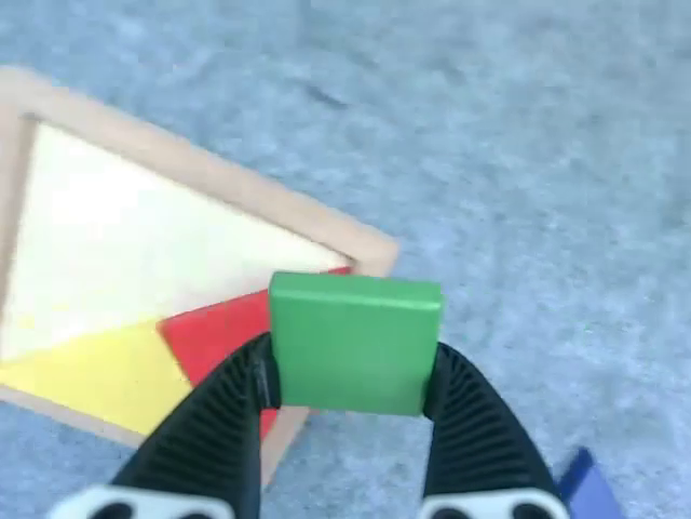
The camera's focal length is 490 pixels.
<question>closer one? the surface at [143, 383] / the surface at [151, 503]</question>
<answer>The surface at [151, 503] is nearer.</answer>
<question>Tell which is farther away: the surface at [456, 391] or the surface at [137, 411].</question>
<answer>The surface at [137, 411], it's more distant.</answer>
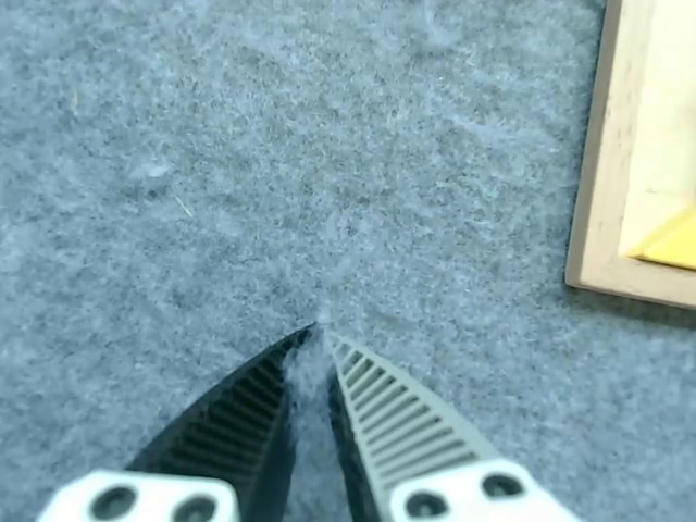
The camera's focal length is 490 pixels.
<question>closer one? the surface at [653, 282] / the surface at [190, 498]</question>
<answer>The surface at [190, 498] is nearer.</answer>
